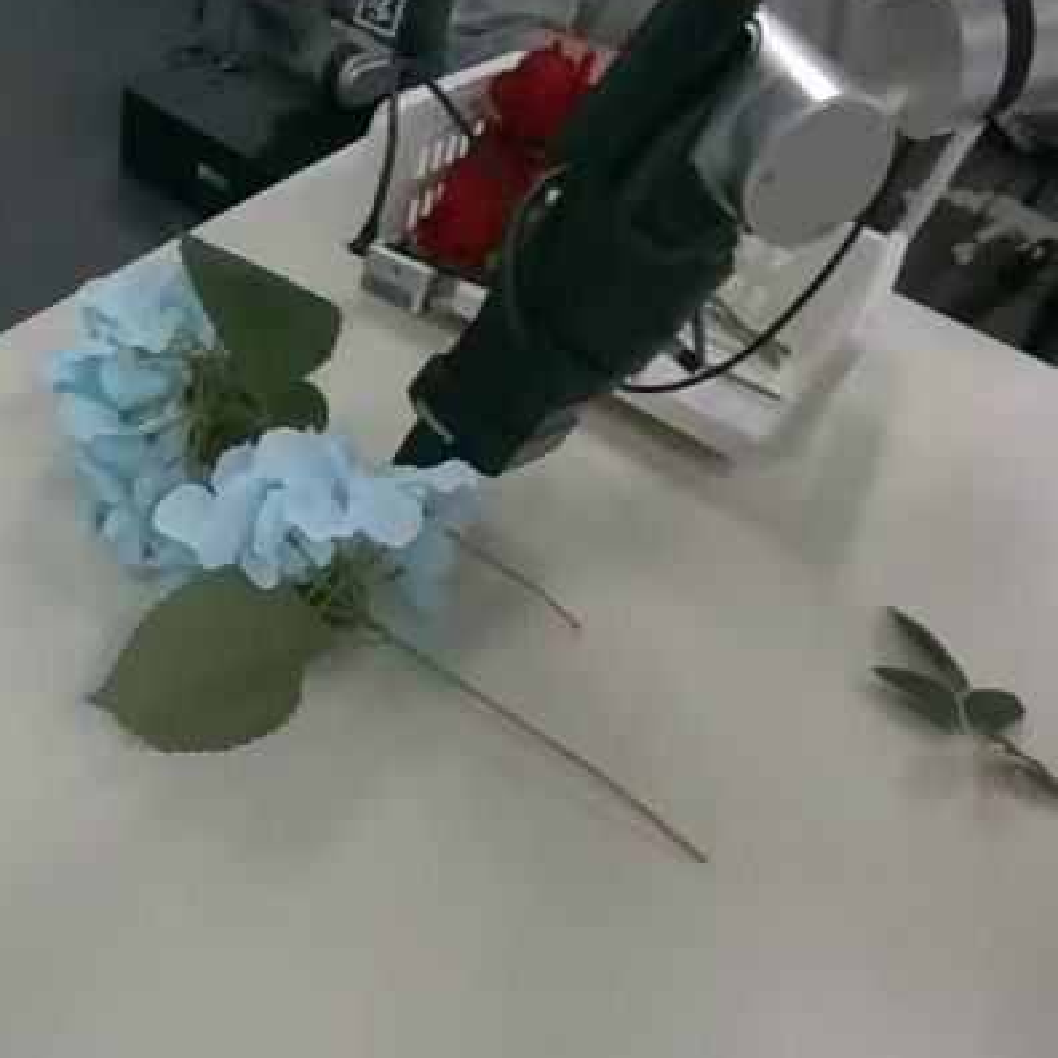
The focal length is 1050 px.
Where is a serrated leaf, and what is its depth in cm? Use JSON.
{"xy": [217, 658], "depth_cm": 45.8}
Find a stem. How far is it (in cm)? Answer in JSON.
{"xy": [388, 634], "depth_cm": 51.1}
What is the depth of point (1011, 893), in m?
0.53
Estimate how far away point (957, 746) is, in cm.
59.7
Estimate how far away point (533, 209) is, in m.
0.47
